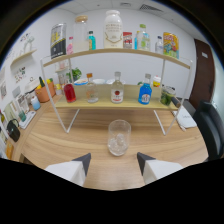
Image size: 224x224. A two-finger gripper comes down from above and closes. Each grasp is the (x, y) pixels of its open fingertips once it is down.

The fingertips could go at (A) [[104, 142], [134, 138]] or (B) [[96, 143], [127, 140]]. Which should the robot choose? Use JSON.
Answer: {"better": "A", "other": "finger_hits_object"}

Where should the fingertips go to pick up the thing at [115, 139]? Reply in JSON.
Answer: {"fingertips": [[105, 133], [133, 135]]}

